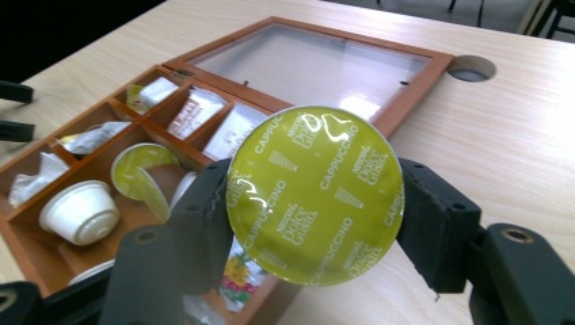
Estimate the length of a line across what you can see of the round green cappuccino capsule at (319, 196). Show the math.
Physical size ≈ 5.1 cm
Endpoints: (227, 196), (403, 196)
Apparent size = 403 - 227 = 176 px
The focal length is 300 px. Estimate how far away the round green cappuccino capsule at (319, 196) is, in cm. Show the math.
Distance = focal length · physical size / apparent size = 300 · 5.1 / 176 = 8.7 cm
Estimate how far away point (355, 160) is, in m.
0.084
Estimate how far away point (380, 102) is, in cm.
27.8
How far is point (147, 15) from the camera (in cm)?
54.3
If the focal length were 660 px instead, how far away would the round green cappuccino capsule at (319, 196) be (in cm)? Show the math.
Distance = focal length · physical size / apparent size = 660 · 5.1 / 176 = 19.1 cm
